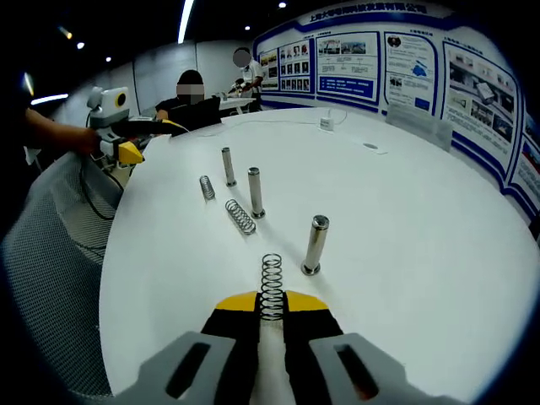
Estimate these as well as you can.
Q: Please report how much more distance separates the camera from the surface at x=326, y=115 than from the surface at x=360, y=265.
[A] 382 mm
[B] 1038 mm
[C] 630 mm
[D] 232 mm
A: [C]
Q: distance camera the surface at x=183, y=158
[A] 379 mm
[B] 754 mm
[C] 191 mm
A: [A]
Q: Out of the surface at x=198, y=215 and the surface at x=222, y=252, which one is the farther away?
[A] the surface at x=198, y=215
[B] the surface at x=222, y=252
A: [A]
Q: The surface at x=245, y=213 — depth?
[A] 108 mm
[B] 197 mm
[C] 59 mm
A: [B]
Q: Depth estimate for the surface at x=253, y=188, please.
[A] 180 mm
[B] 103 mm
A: [A]
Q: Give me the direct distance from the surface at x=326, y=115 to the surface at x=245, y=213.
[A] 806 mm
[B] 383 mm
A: [A]
